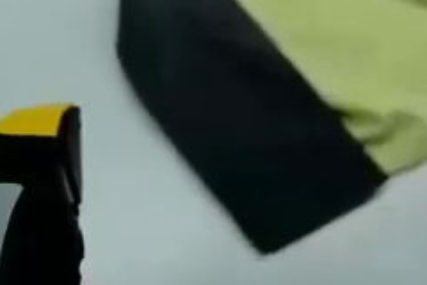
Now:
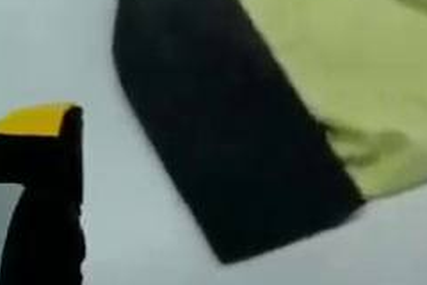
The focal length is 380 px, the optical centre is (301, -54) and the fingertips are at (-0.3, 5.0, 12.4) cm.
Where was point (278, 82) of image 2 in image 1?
[287, 74]
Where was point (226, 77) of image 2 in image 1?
[235, 71]
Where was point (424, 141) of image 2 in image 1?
out of view
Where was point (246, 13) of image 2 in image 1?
[244, 9]
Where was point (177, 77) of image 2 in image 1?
[185, 72]
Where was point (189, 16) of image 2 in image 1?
[190, 14]
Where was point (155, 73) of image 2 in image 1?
[163, 69]
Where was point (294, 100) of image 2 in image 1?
[306, 89]
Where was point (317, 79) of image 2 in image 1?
[325, 68]
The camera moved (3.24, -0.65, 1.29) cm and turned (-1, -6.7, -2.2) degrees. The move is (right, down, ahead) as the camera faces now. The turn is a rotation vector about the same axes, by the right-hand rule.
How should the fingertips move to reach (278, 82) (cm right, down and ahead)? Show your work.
In image 1: (287, 74)
Lens distortion: small
Corrected for the turn = (287, 74) rotated by (1, 6.7, 2.2) degrees = (327, 67)
Shift in x = 327 - 278 = 49 px
Pixels from centre = 327 - 301 = 26 px
Depth = (focal length * move right - pixels from centre * move ahead) / shift = (380 * 3.24 - 26 * 1.29) / 49 = (1231.2 - 33.54) / 49 = 1197.66 / 49 = 24.4 cm
Right of the camera ~ -1.5 cm
Down from the camera ~ 9.2 cm
Offset = (right, down, depth) - fingertips = (-1.5, 9.2, 24.4) - (-0.3, 5.0, 12.4) = (-1.2, 4.2, 12.0) cm
Between the fingers? no
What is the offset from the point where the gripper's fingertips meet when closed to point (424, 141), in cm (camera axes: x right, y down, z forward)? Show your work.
In image 1: out of view, so can't triangulate
Estimated depth ~ 20.7 cm
Right of the camera ~ 7.7 cm
Down from the camera ~ 12.2 cm
Offset = (right, down, depth) - fingertips = (7.7, 12.2, 20.7) - (-0.3, 5.0, 12.4) = (8.0, 7.2, 8.3) cm
Between the fingers? no
